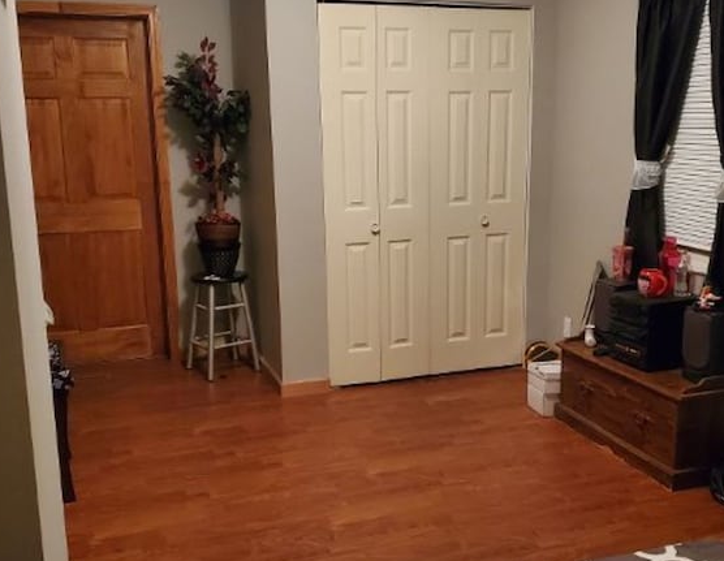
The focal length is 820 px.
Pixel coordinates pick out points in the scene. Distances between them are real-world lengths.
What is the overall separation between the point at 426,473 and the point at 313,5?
227 cm

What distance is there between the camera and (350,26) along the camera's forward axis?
13.4 feet

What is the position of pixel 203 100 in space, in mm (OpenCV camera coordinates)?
(-869, -987, 4540)

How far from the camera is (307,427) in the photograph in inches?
153

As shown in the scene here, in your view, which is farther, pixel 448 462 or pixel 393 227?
pixel 393 227

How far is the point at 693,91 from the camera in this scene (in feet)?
11.5

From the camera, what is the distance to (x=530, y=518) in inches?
117

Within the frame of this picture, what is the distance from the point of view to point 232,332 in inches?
197

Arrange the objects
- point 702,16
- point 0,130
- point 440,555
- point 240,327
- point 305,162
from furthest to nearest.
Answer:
point 240,327 > point 305,162 > point 702,16 > point 440,555 > point 0,130

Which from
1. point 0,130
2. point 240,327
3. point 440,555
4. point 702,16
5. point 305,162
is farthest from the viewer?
point 240,327

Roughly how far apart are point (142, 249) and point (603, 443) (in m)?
2.88

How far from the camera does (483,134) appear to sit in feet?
14.5

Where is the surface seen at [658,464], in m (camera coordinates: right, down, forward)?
(1.18, 0.73, 3.24)

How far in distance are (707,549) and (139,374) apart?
3204mm

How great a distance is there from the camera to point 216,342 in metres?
4.97

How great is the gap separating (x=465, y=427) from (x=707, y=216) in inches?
56.3

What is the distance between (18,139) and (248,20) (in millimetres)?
2972

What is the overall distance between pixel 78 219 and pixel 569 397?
9.63ft

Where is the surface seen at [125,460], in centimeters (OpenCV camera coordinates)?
(-102, 78, 354)

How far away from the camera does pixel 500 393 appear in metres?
4.31

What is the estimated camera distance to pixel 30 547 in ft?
3.27

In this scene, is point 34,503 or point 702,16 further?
point 702,16
